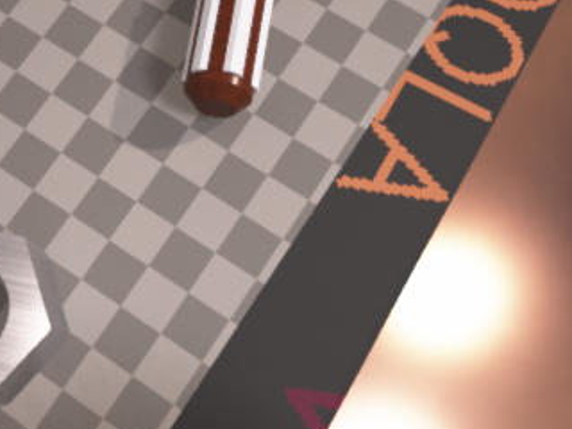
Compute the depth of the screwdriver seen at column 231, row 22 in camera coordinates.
5.2 inches
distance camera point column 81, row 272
5.1 inches
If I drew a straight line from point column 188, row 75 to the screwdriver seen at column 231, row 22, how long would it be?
0.5 inches
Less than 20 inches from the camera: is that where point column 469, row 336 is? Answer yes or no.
No
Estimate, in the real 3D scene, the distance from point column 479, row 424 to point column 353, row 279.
35.4 inches
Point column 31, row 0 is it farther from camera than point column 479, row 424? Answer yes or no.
No
